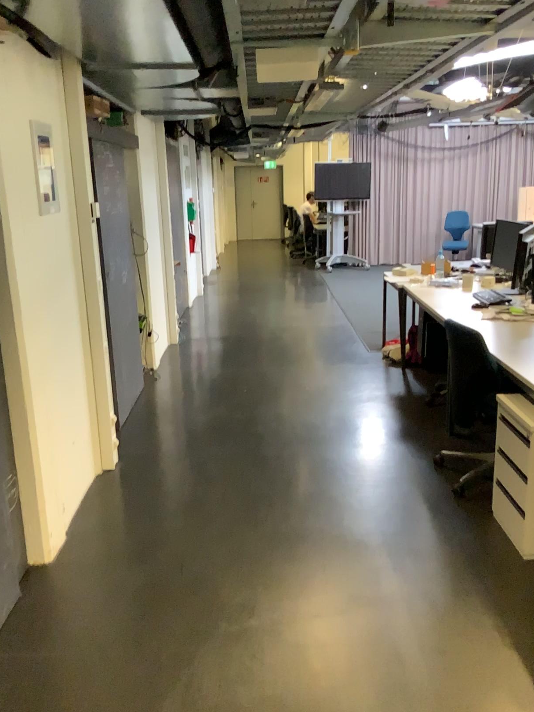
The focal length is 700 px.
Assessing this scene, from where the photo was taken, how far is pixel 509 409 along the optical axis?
301 centimetres

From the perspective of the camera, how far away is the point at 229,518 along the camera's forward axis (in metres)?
3.46

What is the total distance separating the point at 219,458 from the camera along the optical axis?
4233 millimetres

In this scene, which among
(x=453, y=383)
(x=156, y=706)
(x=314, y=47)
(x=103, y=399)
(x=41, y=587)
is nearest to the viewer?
(x=156, y=706)

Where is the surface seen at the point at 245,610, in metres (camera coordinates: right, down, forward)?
(-0.08, 0.98, 2.69)

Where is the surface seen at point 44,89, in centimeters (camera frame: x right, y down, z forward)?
(-103, -123, 323)

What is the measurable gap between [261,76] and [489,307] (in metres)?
2.21

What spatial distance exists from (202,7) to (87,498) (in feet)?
8.15

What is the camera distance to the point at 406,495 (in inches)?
143

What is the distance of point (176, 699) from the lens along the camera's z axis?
224 centimetres

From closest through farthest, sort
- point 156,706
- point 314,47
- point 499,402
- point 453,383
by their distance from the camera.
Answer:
1. point 156,706
2. point 314,47
3. point 499,402
4. point 453,383

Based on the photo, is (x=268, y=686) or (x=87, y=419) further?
(x=87, y=419)

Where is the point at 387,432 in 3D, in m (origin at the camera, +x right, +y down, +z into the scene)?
(0.78, 0.50, 4.54)

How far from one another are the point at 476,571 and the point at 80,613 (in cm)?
162

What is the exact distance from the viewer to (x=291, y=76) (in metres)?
2.93

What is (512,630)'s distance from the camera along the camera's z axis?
2.53 m

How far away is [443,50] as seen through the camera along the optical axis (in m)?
2.93

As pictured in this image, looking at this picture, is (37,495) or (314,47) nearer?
(314,47)

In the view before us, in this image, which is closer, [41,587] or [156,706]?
[156,706]

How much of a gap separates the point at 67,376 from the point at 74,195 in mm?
971

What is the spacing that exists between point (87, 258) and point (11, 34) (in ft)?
5.46

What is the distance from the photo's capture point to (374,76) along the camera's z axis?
12.2ft

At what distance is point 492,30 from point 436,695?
2.33m
